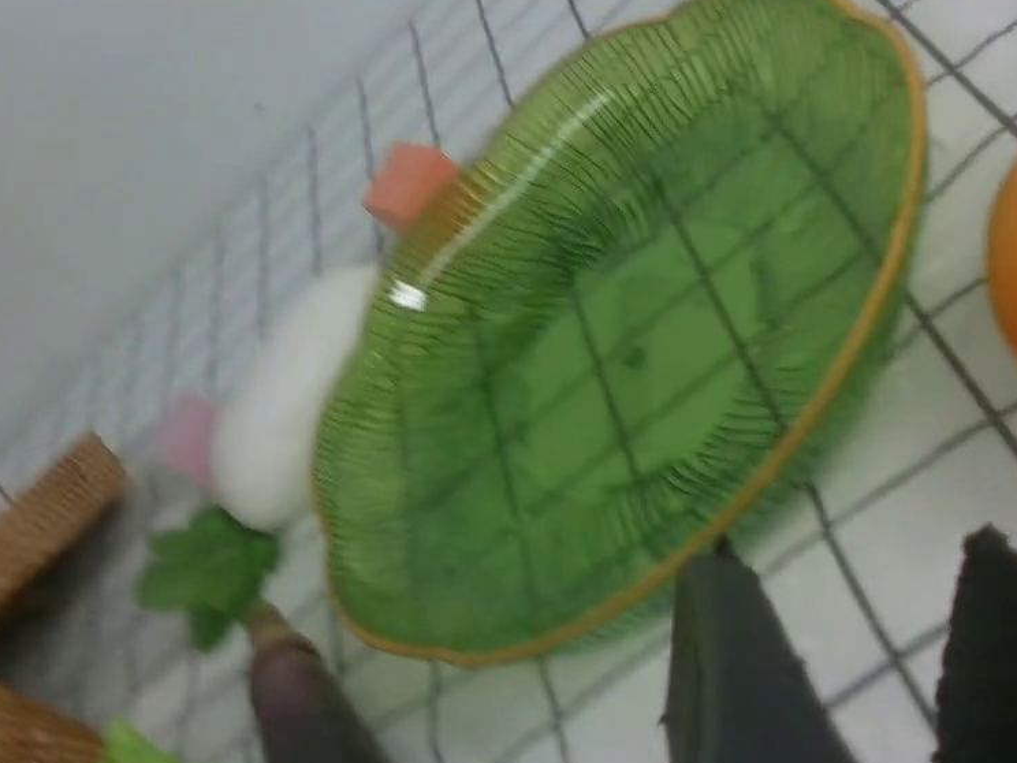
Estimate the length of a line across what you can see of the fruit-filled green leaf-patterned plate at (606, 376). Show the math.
Actual size: about 23.6 cm
Edges: (361, 637), (892, 31)
Size in the image = sqrt((892 - 361)^2 + (637 - 31)^2) = 806 px
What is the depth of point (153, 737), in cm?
54.8
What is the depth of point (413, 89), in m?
0.72
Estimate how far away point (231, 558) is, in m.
0.53
